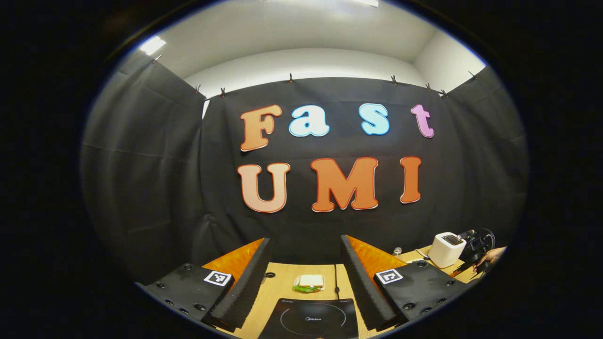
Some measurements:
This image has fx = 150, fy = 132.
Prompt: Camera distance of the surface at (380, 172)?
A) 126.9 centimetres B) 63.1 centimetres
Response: B

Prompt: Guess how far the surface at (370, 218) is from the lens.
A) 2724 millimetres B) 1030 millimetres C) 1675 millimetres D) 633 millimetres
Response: D

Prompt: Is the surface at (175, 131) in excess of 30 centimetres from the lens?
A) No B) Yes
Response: B

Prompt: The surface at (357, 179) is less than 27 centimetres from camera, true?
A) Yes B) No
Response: B

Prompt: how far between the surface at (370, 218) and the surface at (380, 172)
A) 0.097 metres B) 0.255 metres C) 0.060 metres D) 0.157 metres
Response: B

